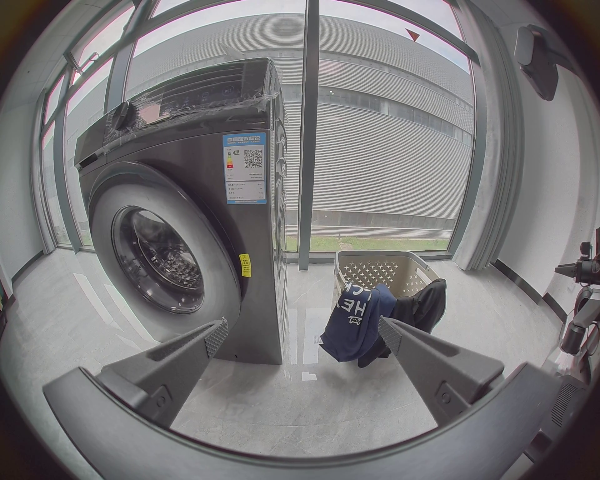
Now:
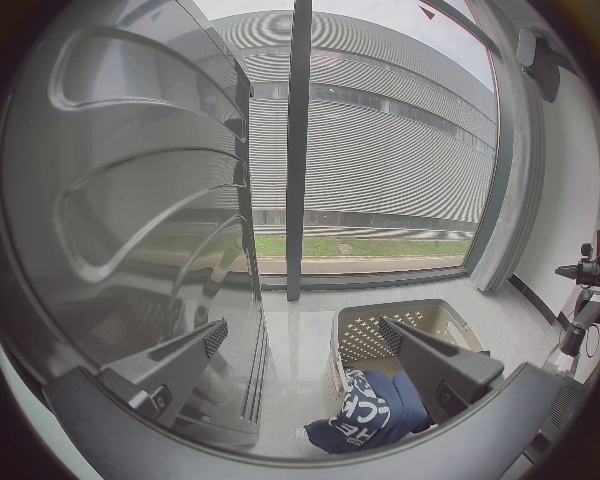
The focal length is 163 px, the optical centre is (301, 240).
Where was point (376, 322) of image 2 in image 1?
[364, 266]
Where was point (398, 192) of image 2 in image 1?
[383, 186]
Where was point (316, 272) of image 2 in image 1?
[321, 250]
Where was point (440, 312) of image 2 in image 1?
[410, 262]
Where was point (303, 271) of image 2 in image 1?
[310, 249]
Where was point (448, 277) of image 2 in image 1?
[433, 258]
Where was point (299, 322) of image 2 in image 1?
[309, 284]
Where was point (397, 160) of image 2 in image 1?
[382, 161]
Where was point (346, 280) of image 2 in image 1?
hidden
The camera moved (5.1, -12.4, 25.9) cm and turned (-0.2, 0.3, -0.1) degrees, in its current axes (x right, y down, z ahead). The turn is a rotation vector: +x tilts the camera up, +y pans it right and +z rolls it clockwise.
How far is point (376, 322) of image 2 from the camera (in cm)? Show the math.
Match in image 1: (364, 266)
Lens distortion: too large to triangulate
Depth by eye ≈ 41.3 cm
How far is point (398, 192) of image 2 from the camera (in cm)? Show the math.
Match in image 1: (383, 186)
Lens distortion: too large to triangulate
Depth by eye ≈ 77.9 cm
